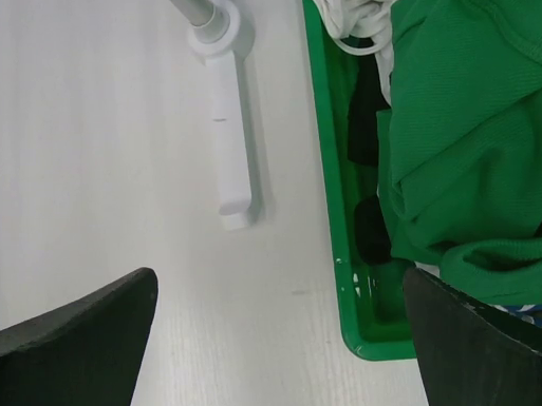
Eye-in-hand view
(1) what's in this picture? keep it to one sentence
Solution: a view from above of a pale tabletop with a green tray holding green ribbed fabric, a white cord and some dark items, next to a white stand-like object, with two dark gripper fingers at the bottom edges.
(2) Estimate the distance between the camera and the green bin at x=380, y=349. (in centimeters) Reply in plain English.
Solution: The green bin at x=380, y=349 has a depth from the camera of 24.8 centimeters.
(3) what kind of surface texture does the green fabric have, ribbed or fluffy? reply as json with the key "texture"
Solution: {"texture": "ribbed"}
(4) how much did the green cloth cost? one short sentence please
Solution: i can't tell its price from a photo.
